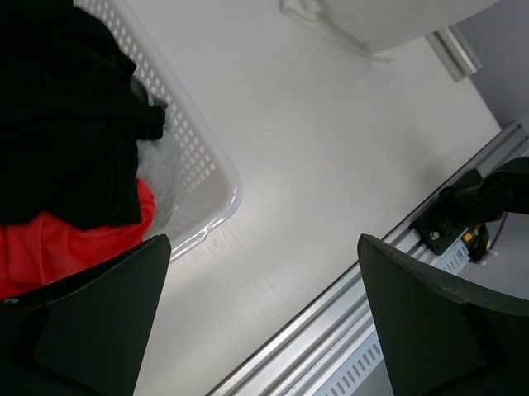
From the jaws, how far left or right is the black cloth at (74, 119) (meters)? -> 0.135 meters left
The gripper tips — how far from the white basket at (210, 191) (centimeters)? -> 20.6 centimeters
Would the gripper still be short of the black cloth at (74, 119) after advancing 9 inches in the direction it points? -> nope
